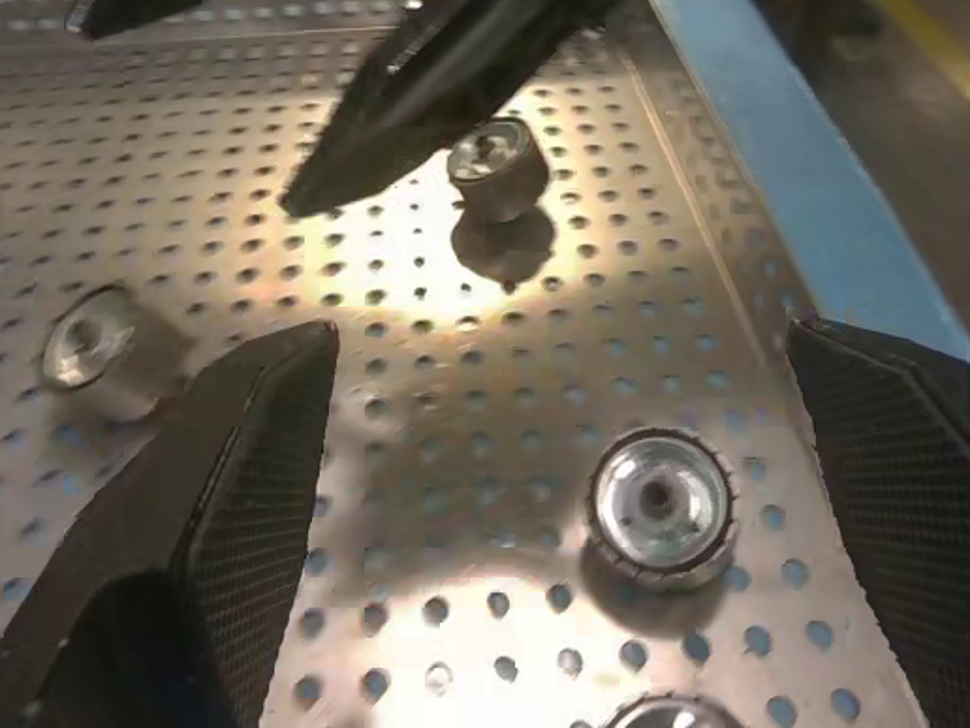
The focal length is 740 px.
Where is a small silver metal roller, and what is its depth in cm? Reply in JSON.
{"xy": [111, 356], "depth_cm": 19.2}
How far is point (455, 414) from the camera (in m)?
0.208
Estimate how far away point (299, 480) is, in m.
0.085
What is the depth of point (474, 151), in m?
0.252
